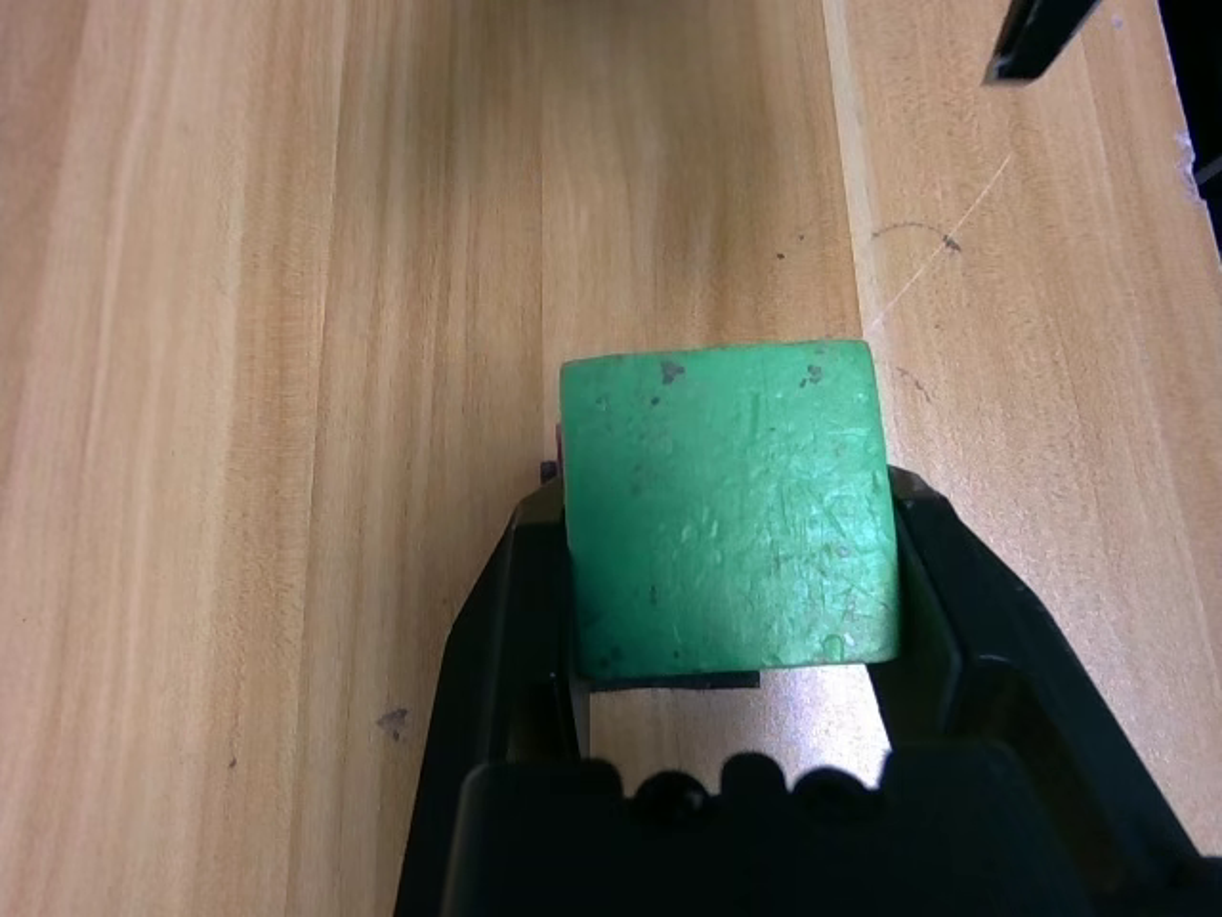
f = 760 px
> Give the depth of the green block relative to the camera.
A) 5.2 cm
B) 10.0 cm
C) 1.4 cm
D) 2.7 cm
B)
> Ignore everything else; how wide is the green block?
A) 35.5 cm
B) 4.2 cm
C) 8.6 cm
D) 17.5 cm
B)
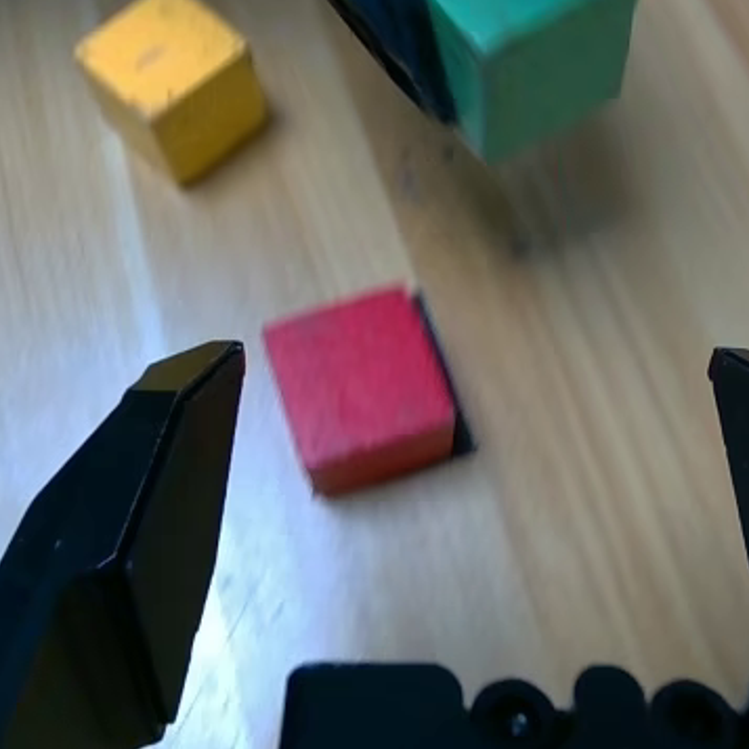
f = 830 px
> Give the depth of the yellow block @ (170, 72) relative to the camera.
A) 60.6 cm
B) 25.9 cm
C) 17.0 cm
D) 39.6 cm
B)
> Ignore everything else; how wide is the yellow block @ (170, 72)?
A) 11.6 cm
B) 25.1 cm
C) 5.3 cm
C)
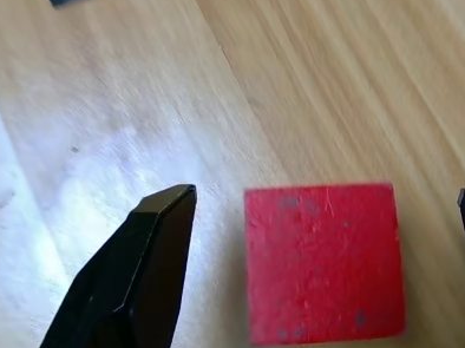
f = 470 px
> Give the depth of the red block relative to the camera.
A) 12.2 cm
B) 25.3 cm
A)
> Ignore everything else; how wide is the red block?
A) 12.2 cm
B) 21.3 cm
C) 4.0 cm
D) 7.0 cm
C)
